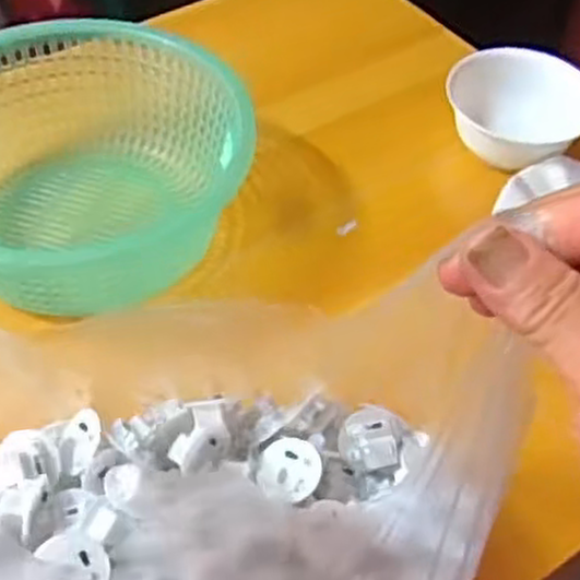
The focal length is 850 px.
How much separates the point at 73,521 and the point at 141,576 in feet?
0.14

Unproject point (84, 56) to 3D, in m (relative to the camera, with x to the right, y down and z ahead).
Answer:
(-0.154, -0.174, 0.655)

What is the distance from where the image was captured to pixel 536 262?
0.24 metres

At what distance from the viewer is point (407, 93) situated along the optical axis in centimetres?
75.7

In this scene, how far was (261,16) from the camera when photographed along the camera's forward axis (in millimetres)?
807

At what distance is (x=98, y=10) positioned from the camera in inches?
57.67

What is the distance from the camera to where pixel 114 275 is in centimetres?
58.3

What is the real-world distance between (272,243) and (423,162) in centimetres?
15.7

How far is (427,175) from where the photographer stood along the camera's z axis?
0.69 meters

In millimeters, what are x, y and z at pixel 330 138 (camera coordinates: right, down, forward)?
(33, -125, 721)

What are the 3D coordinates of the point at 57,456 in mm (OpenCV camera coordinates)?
(-111, 79, 399)

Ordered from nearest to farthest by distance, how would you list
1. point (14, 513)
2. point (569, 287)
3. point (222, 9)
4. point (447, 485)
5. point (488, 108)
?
point (569, 287) → point (14, 513) → point (447, 485) → point (488, 108) → point (222, 9)

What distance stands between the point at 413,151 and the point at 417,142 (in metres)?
0.01

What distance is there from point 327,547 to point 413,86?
0.49m

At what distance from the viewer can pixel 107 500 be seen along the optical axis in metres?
0.38

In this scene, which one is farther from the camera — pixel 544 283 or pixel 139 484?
pixel 139 484

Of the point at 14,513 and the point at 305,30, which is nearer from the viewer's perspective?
the point at 14,513

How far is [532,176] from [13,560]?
472 mm

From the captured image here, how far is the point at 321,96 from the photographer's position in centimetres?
75.5

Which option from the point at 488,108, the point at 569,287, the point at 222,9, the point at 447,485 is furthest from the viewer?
the point at 222,9

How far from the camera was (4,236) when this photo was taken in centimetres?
62.6

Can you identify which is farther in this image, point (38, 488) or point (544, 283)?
point (38, 488)

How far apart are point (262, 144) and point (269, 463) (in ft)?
1.15
